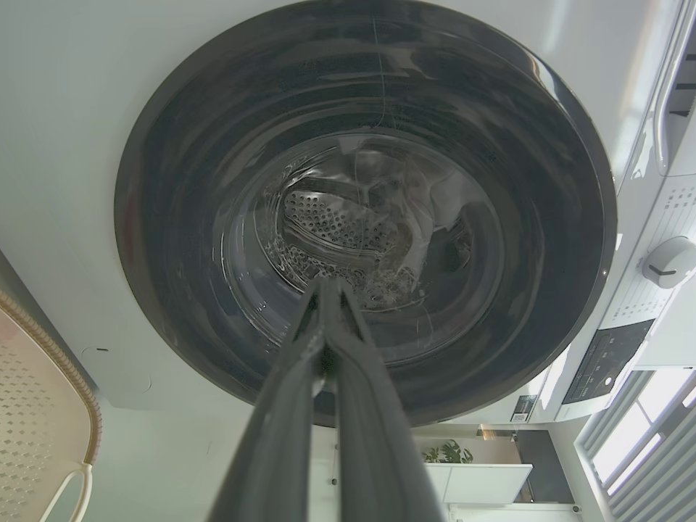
the depth at the point at (187, 467), in cm?
=> Roughly 92.5 cm.
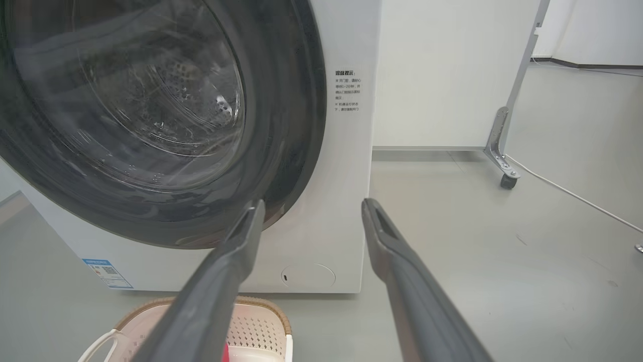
the depth at the point at (242, 184), in cm?
=> Roughly 36.8 cm.
